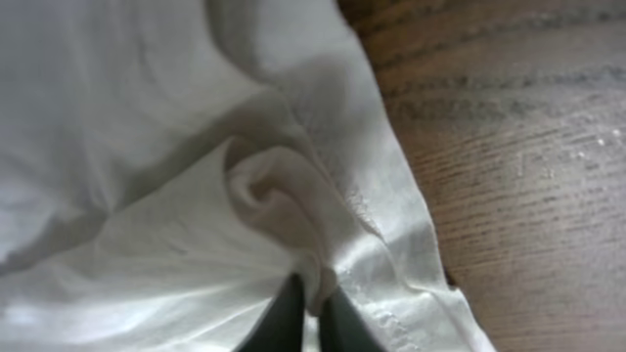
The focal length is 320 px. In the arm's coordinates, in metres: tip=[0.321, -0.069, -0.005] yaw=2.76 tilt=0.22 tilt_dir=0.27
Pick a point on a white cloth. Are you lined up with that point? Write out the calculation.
White cloth: pixel (205, 174)
Spot straight below the gripper: (311, 283)
Error right in the image ~ -0.028 m
Error up in the image ~ 0.036 m
Image right, in the arm's axes = (cos(yaw), sin(yaw)) = (cos(2.76), sin(2.76)) = (-0.928, 0.372)
Image up, in the arm's axes = (-sin(yaw), cos(yaw)) = (-0.372, -0.928)
Move = error right * image right + error up * image up = -0.028 * (-0.928, 0.372) + 0.036 * (-0.372, -0.928) = (0.013, -0.044) m
Goal = tip + move = (0.321, -0.069) + (0.013, -0.044) = (0.334, -0.113) m
Length of the move = sqrt(0.013**2 + (-0.044)**2) = 0.046 m
Lined up (within 0.02 m)? 0.046 >= 0.02, so no
